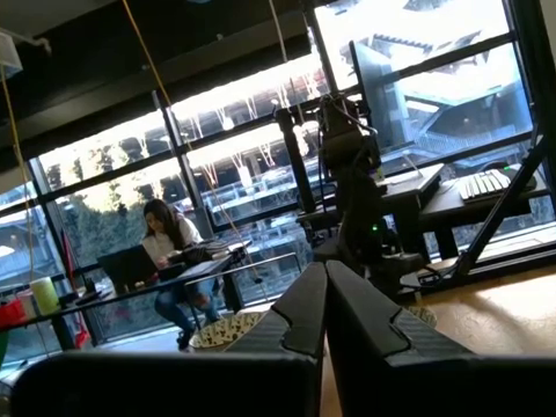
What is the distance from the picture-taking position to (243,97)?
11.013 feet

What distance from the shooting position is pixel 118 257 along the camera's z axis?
8.365 ft

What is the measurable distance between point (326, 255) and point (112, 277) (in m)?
2.34

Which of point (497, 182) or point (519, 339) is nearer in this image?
point (519, 339)

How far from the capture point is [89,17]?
3.37m

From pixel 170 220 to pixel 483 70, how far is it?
2.82 m

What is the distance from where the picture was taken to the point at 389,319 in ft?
0.22

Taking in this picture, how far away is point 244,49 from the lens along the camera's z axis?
3203 mm

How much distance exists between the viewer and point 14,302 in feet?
7.90

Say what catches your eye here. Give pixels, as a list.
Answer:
- person [167, 248]

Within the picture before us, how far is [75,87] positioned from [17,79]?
23.06 inches

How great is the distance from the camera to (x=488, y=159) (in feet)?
9.88

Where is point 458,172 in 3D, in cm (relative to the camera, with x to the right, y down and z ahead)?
(150.3, -30.4, 306.0)

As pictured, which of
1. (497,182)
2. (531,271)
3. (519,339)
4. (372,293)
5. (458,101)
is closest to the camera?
(372,293)

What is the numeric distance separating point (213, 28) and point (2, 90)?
6.768 ft

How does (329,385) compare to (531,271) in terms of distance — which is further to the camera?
(531,271)

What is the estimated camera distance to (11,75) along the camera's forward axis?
11.292 ft

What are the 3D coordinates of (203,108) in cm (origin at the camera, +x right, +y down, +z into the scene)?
(-67.4, -90.7, 342.4)
